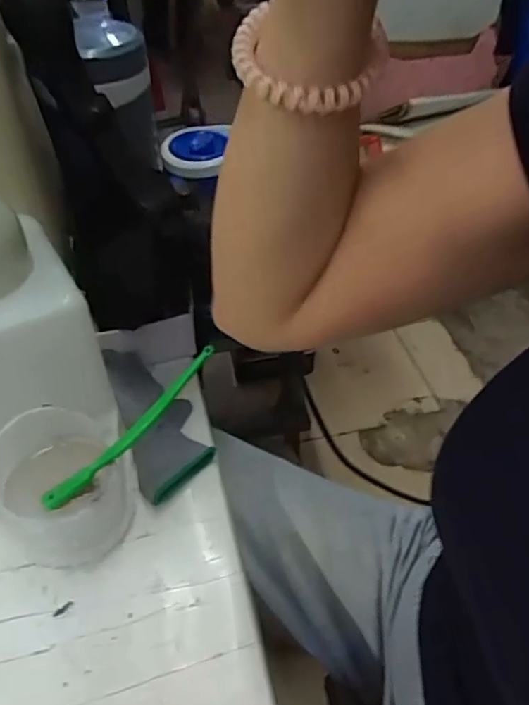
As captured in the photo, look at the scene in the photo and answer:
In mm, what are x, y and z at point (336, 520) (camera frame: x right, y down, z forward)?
(69, 160, 521)

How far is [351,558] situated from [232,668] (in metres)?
0.17

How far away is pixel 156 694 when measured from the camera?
0.36 metres

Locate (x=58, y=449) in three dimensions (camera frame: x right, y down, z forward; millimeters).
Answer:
(-167, 80, 459)

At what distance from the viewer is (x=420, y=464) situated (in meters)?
1.47

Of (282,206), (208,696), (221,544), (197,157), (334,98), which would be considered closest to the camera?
(334,98)

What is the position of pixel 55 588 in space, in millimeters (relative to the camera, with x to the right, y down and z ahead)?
(-156, 177, 412)

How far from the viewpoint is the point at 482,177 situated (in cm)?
26.3

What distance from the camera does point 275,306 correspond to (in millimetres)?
306

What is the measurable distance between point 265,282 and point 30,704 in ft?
1.02

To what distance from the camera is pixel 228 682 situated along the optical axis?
0.36 metres

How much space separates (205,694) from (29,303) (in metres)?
0.30

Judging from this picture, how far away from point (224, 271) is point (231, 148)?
0.210 ft

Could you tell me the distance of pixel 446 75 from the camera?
1719 mm

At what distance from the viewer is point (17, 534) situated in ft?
1.44

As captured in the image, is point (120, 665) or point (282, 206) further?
point (120, 665)

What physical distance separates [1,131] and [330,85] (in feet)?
1.07

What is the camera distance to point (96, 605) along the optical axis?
404 millimetres

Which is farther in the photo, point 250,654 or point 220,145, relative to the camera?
point 220,145

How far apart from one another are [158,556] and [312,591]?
15.9cm

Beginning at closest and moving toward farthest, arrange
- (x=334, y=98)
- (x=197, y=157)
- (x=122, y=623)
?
(x=334, y=98) → (x=122, y=623) → (x=197, y=157)

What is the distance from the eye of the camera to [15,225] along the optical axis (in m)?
0.42

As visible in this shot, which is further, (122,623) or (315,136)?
(122,623)
